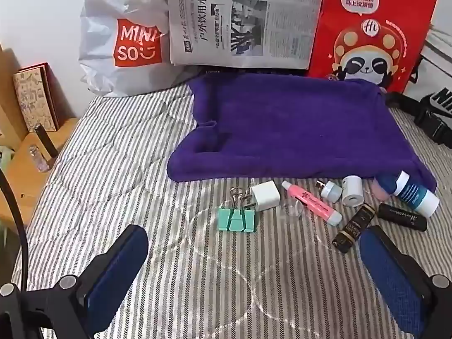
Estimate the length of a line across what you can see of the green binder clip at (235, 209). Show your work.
Actual size ≈ 4.0 cm
Edges: (218, 209), (252, 209)
Size in pixels = 252 - 218 = 34 px
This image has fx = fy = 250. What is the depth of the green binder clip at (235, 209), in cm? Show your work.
Distance = focal length · actual size / size in pixels = 250 · 4.0 / 34 = 29.4 cm
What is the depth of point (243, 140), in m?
0.378
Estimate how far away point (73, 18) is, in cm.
44.5
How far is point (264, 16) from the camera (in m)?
0.397
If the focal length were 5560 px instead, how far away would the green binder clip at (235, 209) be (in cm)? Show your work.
Distance = focal length · actual size / size in pixels = 5560 · 4.0 / 34 = 654.1 cm
